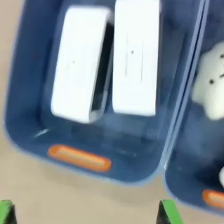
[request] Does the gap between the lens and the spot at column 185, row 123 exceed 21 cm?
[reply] yes
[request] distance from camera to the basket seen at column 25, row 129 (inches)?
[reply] 13.1 in
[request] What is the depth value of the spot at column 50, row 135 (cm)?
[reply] 36.0 cm
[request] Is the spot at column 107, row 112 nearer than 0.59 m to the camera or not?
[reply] yes
